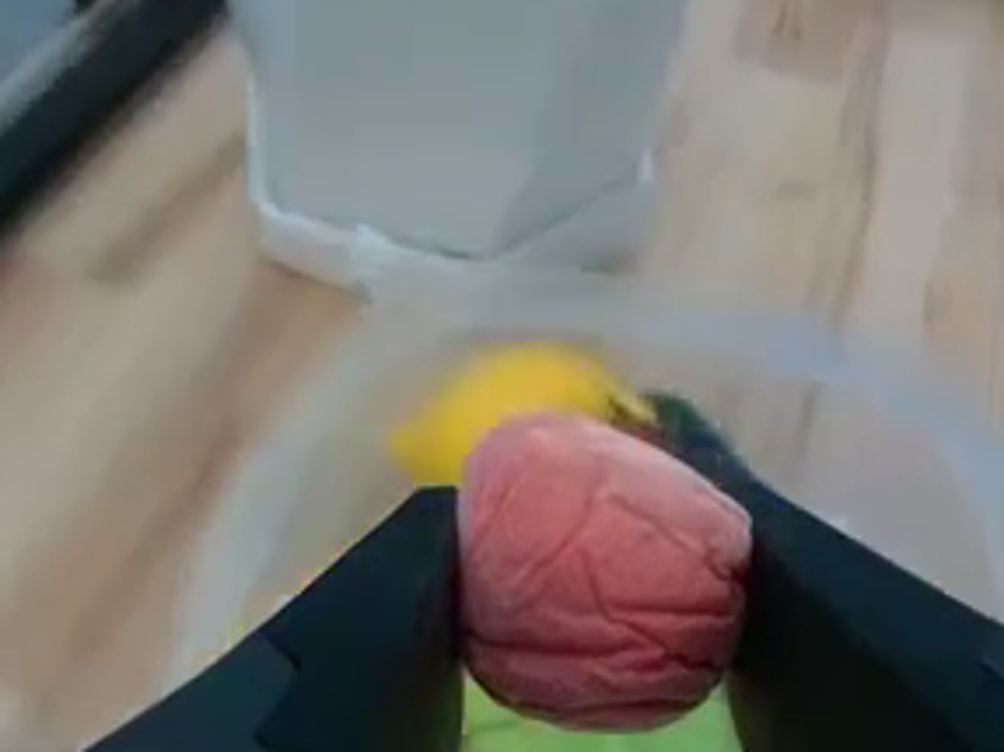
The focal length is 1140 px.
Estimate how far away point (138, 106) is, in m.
0.391
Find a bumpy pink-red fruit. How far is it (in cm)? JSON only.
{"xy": [603, 536], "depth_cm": 8.7}
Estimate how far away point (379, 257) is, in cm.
31.9
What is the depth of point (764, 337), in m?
0.337
